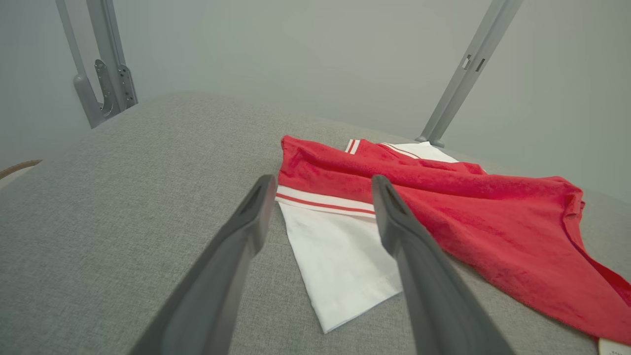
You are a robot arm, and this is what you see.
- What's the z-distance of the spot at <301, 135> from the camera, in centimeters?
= 35.9
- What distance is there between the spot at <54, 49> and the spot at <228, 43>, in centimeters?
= 36.8
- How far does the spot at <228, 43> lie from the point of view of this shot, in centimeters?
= 59.2
